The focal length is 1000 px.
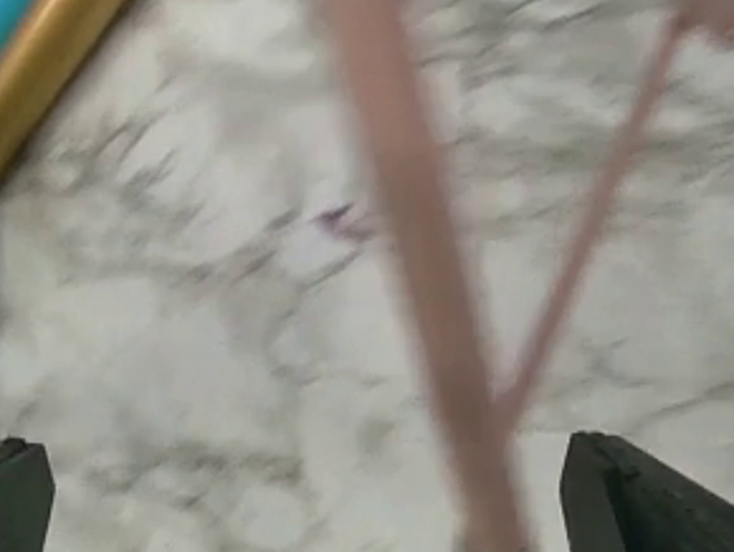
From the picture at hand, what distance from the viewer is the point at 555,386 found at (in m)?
0.320

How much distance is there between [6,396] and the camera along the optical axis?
0.490 m

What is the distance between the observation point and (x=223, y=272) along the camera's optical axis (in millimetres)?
412

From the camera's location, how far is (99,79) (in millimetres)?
477

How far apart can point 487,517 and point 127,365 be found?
0.279m

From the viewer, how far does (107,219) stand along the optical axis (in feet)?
1.514

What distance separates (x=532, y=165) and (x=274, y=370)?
0.129m

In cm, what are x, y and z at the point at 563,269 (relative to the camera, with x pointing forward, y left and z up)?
(32.4, -6.3, 0.2)

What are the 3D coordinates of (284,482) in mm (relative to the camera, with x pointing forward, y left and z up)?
(379, 32, -80)

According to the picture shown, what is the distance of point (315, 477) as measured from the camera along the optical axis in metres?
0.371

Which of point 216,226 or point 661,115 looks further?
point 216,226

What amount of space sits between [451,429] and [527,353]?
0.151m

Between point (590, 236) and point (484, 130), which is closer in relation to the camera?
point (590, 236)

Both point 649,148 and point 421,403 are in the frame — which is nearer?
point 649,148

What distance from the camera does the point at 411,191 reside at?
15.4 centimetres

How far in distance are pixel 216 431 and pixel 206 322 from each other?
0.046 m

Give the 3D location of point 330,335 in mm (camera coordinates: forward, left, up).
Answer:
(375, 14, -23)

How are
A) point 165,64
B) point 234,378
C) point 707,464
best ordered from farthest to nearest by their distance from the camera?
point 165,64 → point 234,378 → point 707,464

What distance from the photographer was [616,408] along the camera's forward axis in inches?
12.09

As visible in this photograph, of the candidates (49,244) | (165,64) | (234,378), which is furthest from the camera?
(49,244)

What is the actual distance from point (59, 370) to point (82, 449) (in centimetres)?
4.2

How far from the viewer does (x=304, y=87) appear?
0.400m

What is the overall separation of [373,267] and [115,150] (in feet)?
0.534
